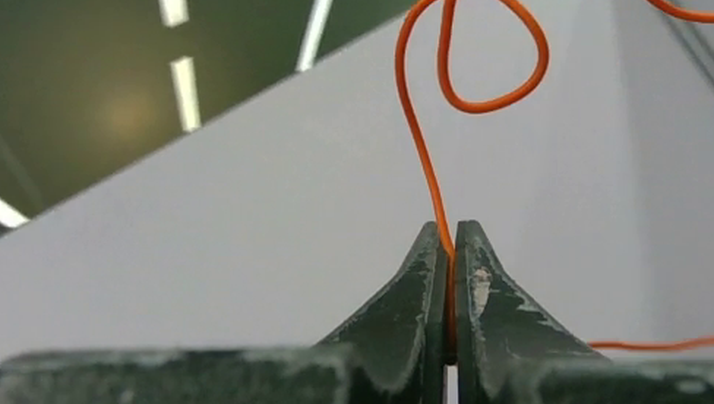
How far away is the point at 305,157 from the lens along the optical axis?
0.743 m

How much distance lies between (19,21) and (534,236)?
2302 mm

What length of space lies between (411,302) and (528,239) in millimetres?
702

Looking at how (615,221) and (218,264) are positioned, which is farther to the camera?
(615,221)

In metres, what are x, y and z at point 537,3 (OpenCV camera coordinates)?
(0.250, -0.276, 0.837)

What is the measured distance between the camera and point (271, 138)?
0.741 meters

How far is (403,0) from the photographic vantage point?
3.606 m

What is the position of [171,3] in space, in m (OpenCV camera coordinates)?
(-0.748, -0.818, 2.691)

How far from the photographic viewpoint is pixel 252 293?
706 millimetres

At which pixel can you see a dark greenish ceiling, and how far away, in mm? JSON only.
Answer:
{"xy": [8, 19], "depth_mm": 2413}

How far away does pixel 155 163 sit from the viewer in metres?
0.716

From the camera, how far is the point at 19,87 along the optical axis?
8.938ft

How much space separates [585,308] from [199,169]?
0.483 metres

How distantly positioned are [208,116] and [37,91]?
3.089 feet

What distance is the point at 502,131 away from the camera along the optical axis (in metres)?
0.790

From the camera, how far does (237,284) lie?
2.312ft

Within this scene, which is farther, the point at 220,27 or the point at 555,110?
the point at 220,27
